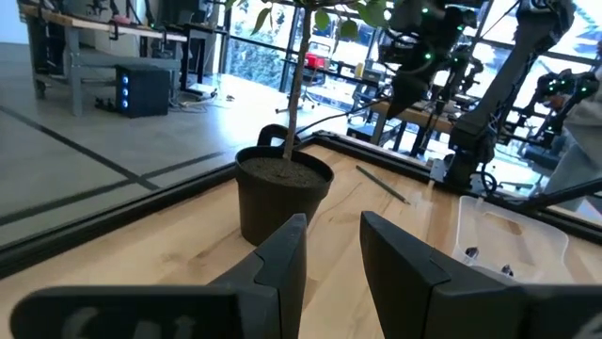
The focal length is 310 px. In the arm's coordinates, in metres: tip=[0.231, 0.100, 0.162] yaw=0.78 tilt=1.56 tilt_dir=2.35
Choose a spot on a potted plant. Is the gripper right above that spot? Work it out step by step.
Potted plant: pixel (281, 188)
Going straight down, the gripper lands: below the image
Offset right in the image ≈ -0.017 m
Offset up in the image ≈ 0.199 m
Image right, in the arm's axes = (cos(yaw), sin(yaw)) = (cos(0.78), sin(0.78)) = (0.711, 0.703)
Image up, in the arm's axes = (-sin(yaw), cos(yaw)) = (-0.703, 0.711)
Move = offset right * image right + offset up * image up = -0.017 * (0.711, 0.703) + 0.199 * (-0.703, 0.711) = (-0.152, 0.130) m
New position = tip + move = (0.231, 0.100) + (-0.152, 0.130) = (0.079, 0.230) m
Distance to move = sqrt((-0.152)^2 + 0.130^2) = 0.200 m
Lined up (within 0.02 m)? 0.200 >= 0.02, so no
